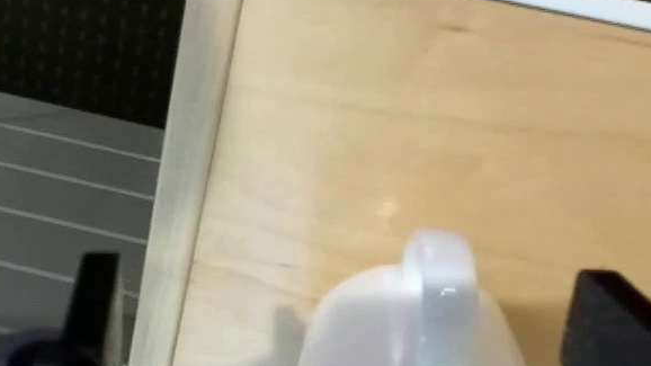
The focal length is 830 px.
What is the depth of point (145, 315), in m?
0.372
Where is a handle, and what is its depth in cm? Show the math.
Pixel: (440, 270)
Edge pixels: (415, 311), (477, 312)
Size in the image = sqrt((477 - 415)^2 + (312 - 311)^2) = 62 px
Real size ≈ 2.0 cm
Depth = focal length * real size / size in the image = 830 * 2.0 / 62 = 26.8 cm
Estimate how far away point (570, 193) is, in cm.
31.2
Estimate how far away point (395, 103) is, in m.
0.305
